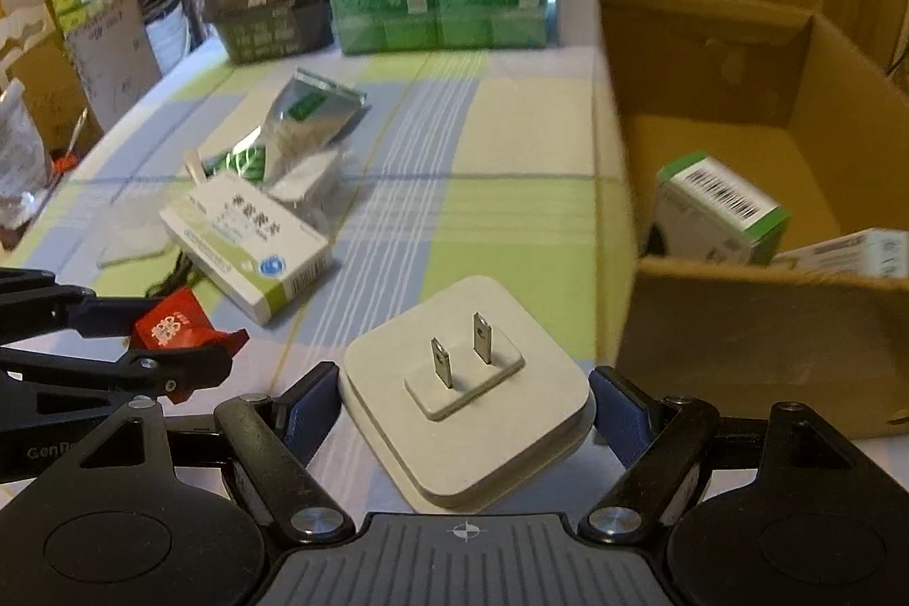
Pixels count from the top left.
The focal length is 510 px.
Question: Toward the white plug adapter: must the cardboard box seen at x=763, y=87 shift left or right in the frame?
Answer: left

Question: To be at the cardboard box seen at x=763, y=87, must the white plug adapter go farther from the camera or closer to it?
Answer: farther

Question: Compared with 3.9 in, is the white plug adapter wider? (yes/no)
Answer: no

